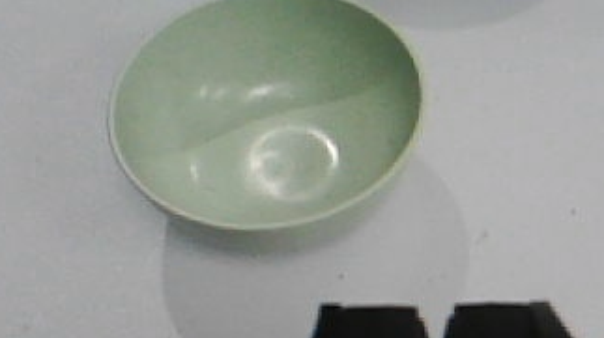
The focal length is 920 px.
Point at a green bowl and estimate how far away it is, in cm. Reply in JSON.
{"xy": [264, 114], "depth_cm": 46.5}
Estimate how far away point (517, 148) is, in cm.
45.3
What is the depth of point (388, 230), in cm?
42.4
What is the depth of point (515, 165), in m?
0.447
